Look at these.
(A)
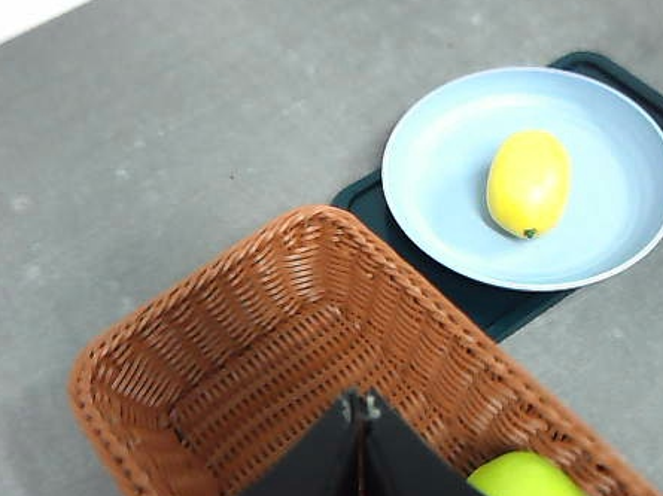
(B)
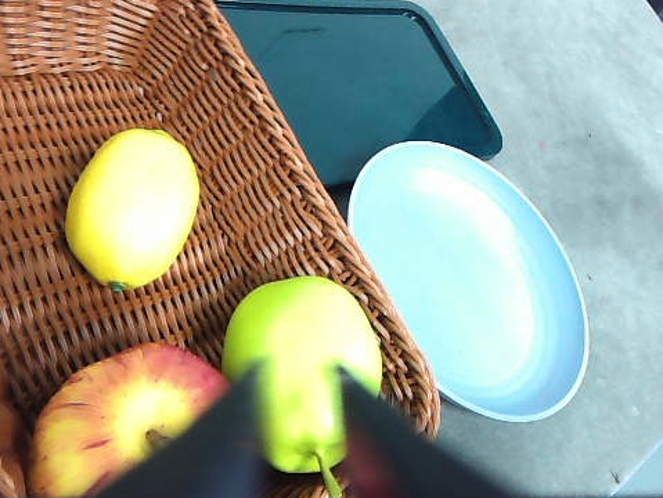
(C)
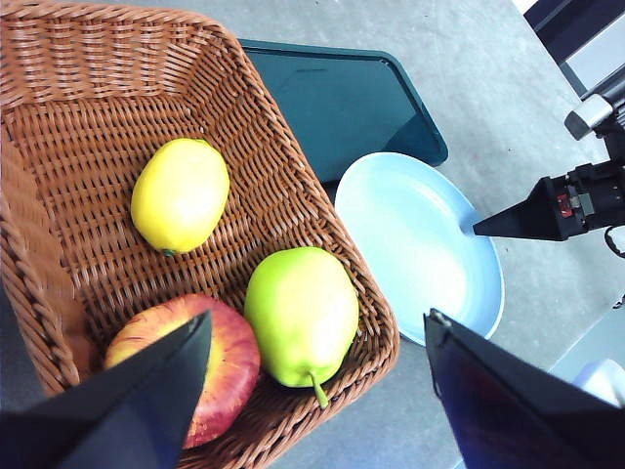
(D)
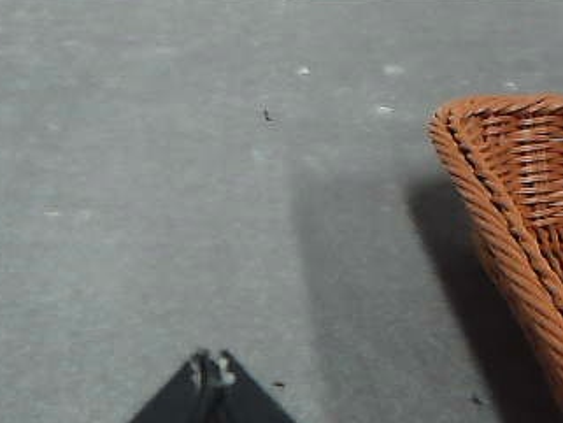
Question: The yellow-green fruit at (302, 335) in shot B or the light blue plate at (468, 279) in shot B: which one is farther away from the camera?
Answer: light blue plate

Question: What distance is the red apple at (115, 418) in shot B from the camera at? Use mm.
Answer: 207

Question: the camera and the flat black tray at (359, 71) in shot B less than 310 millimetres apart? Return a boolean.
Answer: false

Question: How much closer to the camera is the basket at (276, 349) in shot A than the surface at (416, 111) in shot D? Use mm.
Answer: 73

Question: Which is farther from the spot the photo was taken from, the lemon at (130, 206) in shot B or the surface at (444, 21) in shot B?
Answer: surface at (444, 21) in shot B

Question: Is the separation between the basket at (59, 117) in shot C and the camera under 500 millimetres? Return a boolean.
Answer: true

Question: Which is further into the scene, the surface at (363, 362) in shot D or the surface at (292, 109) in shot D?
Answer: surface at (292, 109) in shot D

